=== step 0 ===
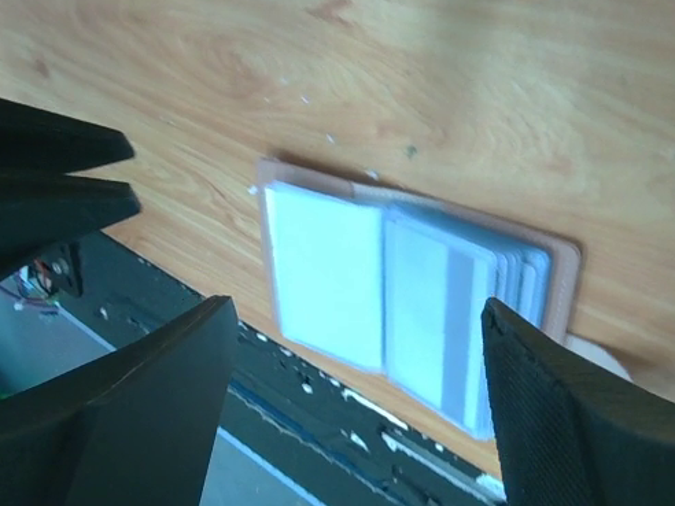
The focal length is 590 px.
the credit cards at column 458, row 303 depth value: 23.8 centimeters
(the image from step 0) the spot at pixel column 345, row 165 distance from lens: 27.0 centimeters
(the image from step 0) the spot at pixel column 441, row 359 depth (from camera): 25.9 centimeters
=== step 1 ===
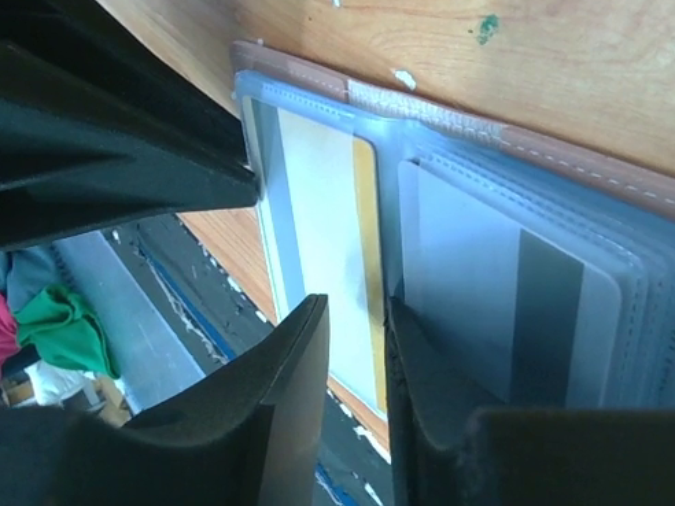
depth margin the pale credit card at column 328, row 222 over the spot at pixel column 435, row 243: 3.5 centimeters
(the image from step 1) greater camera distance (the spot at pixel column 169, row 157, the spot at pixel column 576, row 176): the spot at pixel column 169, row 157
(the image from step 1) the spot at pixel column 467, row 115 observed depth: 10.7 centimeters
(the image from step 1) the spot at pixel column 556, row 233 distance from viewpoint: 9.1 centimeters
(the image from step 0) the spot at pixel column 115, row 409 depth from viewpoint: 8.6 centimeters
